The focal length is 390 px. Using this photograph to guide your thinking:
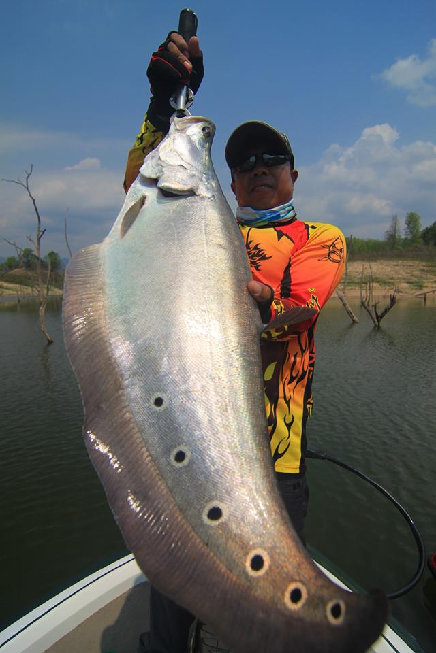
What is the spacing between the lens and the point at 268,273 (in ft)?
7.59

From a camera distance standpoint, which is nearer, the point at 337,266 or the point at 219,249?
the point at 219,249

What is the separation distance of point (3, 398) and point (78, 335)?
15190 millimetres

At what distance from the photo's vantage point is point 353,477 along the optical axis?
9.31 meters

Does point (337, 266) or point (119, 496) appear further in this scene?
point (337, 266)

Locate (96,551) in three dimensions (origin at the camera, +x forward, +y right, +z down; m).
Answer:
(7.25, -2.25, 4.17)

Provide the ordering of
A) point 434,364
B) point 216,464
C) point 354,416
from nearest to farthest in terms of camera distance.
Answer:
1. point 216,464
2. point 354,416
3. point 434,364

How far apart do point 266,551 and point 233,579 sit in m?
0.13

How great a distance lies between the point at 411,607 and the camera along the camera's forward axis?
19.0 feet

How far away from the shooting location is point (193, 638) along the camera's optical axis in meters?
2.28

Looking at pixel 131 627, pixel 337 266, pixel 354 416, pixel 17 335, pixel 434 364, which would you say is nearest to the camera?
pixel 337 266

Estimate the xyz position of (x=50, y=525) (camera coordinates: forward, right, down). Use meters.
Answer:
(8.03, -3.44, 4.09)

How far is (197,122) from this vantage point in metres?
2.23

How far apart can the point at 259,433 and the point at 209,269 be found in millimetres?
737

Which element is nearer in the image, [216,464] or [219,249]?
[216,464]

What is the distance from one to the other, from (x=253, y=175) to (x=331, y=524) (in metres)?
7.48

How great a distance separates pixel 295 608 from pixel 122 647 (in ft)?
8.97

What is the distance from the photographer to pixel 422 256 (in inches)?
2462

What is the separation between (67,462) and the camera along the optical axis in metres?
10.3

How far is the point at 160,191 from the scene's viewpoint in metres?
2.05

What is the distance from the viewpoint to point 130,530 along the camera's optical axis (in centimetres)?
132

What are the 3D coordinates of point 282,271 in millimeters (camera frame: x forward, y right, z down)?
(2281, 375, -319)

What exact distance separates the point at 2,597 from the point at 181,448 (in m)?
7.17
